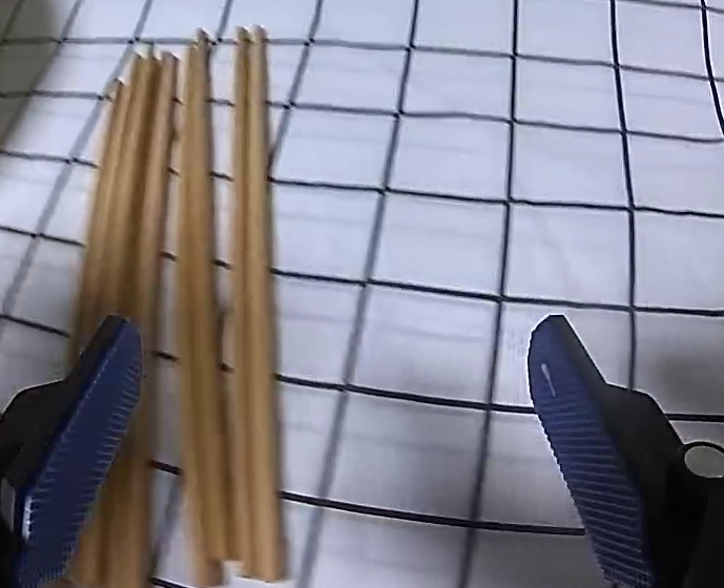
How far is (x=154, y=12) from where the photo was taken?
29.9 cm

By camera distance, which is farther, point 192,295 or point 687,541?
point 192,295

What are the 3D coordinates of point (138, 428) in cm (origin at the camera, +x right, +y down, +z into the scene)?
(-7.5, 4.8, 21.0)

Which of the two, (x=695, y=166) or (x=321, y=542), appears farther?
(x=695, y=166)

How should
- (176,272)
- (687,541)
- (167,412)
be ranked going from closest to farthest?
(687,541) < (167,412) < (176,272)

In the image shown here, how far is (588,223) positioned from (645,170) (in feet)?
0.116

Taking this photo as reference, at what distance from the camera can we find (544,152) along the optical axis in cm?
24.3

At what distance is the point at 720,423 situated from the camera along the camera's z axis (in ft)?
0.628

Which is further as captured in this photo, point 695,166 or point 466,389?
point 695,166

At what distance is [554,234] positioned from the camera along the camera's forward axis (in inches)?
8.98

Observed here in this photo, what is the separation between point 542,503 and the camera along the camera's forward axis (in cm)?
19.0

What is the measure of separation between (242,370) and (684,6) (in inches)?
10.04

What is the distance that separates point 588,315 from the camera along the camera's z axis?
214mm

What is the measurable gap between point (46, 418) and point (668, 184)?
22.7 cm

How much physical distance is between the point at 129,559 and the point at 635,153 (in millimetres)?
236

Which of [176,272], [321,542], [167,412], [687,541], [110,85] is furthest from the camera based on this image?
[110,85]

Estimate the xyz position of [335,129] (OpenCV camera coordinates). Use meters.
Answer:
(-0.011, -0.067, 0.259)

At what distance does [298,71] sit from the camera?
27.5 cm

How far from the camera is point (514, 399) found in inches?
8.11

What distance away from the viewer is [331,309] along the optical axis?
0.225 metres

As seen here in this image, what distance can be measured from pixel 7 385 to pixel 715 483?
233 mm

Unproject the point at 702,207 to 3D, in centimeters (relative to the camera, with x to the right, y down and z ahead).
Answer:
(13.1, -2.8, 22.3)

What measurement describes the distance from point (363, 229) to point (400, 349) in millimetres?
49
